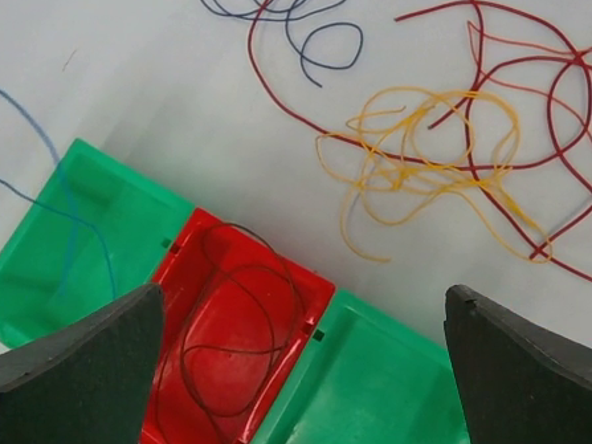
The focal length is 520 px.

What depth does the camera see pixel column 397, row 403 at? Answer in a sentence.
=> Pixel column 397, row 403 has a depth from the camera of 39.5 cm.
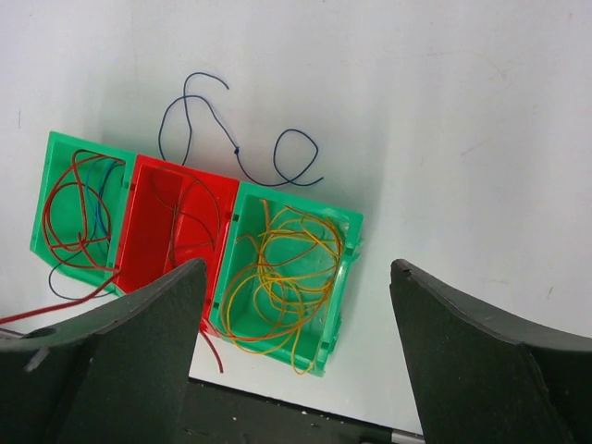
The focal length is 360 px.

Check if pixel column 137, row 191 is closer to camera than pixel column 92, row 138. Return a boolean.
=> true
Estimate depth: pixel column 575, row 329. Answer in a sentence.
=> The photo places pixel column 575, row 329 at a depth of 34.5 cm.
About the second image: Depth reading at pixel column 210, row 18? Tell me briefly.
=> The depth of pixel column 210, row 18 is 43.3 cm.
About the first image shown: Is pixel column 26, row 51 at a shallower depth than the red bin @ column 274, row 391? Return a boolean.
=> false
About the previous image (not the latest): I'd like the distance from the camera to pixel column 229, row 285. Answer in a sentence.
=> The estimated depth of pixel column 229, row 285 from the camera is 43.8 cm.
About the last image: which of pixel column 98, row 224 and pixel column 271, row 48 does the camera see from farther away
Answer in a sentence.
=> Checking pixel column 98, row 224 against pixel column 271, row 48, the farther from the camera turns out to be pixel column 98, row 224.
